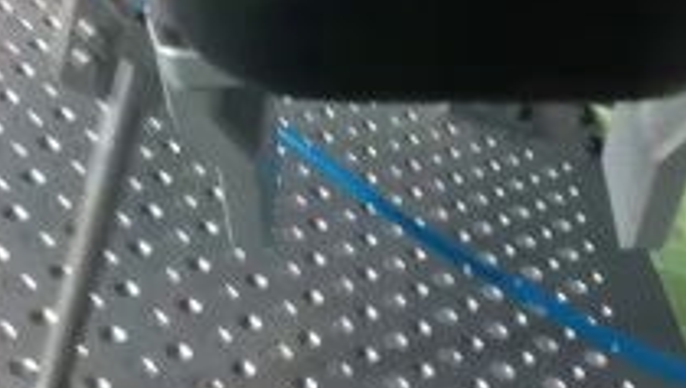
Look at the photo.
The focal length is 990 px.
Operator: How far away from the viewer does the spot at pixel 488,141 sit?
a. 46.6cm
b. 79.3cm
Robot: a. 46.6cm
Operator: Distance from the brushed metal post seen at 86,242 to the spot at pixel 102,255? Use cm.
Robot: 0.6cm
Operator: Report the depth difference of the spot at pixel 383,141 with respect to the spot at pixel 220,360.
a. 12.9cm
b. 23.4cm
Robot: a. 12.9cm
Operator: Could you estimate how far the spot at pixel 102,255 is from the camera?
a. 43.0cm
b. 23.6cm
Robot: b. 23.6cm
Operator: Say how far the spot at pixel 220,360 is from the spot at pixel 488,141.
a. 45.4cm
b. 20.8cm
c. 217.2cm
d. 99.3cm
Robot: b. 20.8cm
